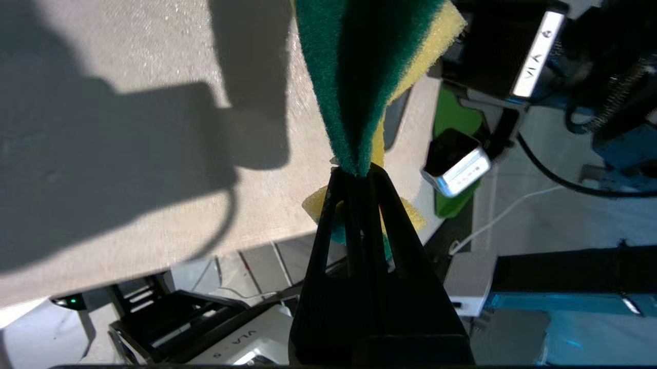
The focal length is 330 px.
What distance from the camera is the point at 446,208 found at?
0.927 meters

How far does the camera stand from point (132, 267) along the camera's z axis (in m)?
0.345
